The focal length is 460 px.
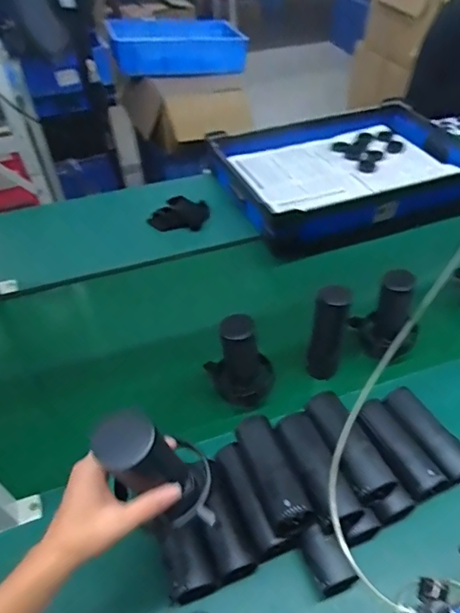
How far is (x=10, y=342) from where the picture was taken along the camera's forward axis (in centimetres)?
109.4

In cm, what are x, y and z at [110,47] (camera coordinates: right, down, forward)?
(-54.7, -115.7, 247.9)

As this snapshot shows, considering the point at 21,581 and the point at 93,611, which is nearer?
the point at 21,581

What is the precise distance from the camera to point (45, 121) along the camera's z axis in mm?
2284

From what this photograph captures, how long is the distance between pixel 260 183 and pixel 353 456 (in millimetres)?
925

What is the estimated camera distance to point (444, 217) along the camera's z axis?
122.3cm

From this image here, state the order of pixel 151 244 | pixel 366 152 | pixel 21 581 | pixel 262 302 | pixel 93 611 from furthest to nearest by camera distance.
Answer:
pixel 151 244 > pixel 366 152 > pixel 262 302 > pixel 93 611 > pixel 21 581

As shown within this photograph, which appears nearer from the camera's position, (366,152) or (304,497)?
(304,497)

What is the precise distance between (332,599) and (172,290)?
81.8 centimetres

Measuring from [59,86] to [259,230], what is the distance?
5.785ft

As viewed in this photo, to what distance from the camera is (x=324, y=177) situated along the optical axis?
1.306 metres

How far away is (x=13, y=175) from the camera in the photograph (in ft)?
8.534

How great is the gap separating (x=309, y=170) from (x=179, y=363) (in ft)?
2.249

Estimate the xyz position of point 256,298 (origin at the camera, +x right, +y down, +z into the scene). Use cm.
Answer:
(6.0, -0.7, 100.0)

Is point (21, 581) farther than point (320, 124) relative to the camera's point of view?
No

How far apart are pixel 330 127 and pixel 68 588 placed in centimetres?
154.7

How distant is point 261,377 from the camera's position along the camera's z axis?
747 mm

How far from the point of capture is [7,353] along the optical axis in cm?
110.8

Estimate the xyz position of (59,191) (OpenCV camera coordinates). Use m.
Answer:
(-0.932, -0.590, 2.765)

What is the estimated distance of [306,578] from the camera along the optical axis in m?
0.523

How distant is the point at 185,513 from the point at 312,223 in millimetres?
832

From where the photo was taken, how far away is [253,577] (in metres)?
0.535

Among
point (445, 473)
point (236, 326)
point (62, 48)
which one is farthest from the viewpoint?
point (62, 48)
